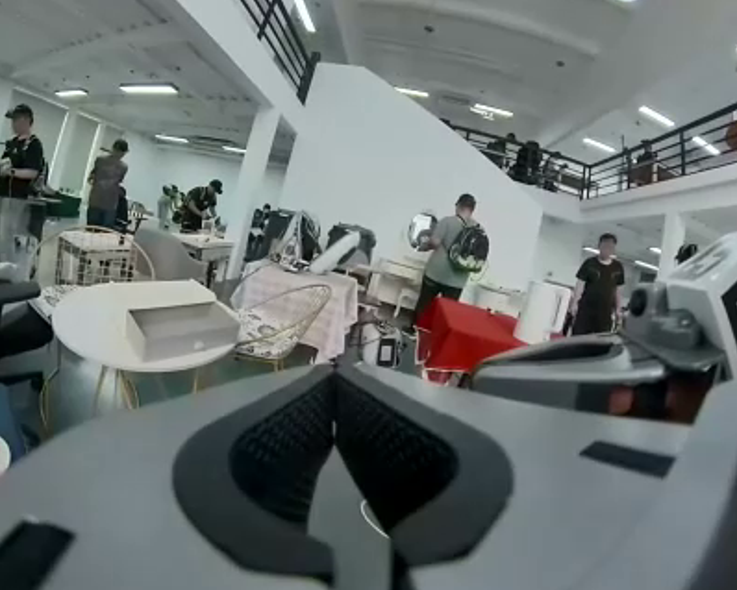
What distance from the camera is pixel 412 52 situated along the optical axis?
17.082ft

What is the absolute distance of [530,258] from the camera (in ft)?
12.987

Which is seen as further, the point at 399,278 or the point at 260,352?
the point at 399,278

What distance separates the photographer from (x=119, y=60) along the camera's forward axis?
1.977 metres

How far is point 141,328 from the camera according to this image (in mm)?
526

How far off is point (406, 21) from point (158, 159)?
6384 millimetres

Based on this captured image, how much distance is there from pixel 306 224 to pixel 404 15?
582.4cm

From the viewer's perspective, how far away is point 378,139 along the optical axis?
3733mm

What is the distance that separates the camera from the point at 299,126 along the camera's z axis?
371.4 centimetres

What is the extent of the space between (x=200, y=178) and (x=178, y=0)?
15.292ft

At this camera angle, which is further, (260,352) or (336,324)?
(336,324)

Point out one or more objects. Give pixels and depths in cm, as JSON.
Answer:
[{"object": "box", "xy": [184, 319], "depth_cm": 62.2}]

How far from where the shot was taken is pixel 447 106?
6975mm

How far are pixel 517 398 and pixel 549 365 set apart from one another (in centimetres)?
2.6

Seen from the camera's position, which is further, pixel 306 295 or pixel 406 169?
pixel 406 169

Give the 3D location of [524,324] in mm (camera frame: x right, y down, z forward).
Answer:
(629, 137, 1093)

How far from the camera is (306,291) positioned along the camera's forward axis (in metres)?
1.561

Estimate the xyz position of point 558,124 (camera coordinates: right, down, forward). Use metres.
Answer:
(5.808, -4.673, 6.541)
